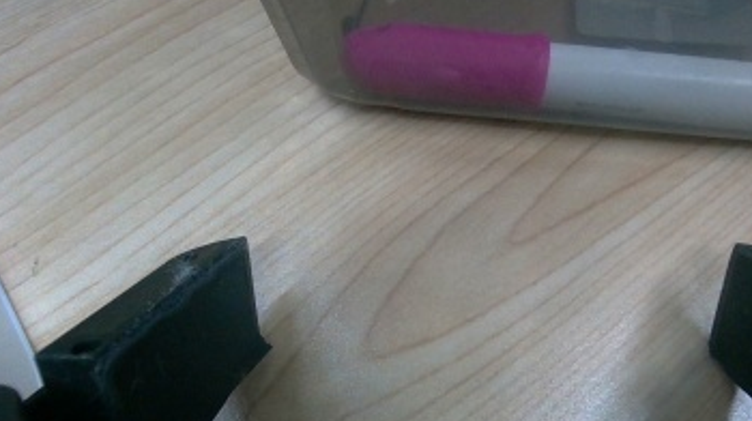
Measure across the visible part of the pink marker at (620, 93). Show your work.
True span: about 1.5 cm
Edge pixels: (618, 119), (625, 50)
Span in pixels = sqrt((625 - 618)^2 + (119 - 50)^2) = 69 px
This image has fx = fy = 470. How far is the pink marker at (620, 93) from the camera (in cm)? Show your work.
Distance = focal length * true span / span in pixels = 470 * 1.5 / 69 = 10.2 cm
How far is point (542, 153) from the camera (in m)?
0.118
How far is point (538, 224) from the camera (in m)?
0.110
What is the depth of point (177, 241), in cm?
10.7
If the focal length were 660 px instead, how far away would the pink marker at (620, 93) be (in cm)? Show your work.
Distance = focal length * true span / span in pixels = 660 * 1.5 / 69 = 14.3 cm
